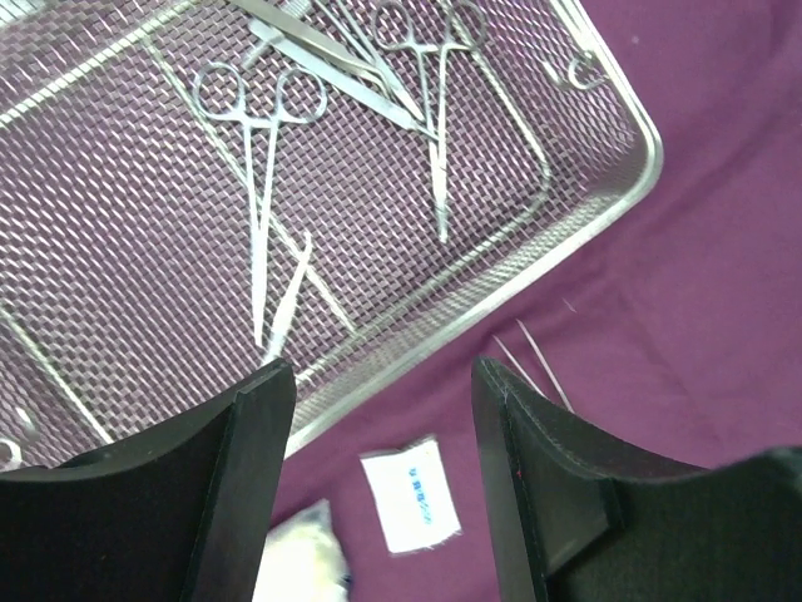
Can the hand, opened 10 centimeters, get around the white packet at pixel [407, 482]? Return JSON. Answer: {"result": true}
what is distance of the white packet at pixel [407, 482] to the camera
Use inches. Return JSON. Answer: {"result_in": 11.7}
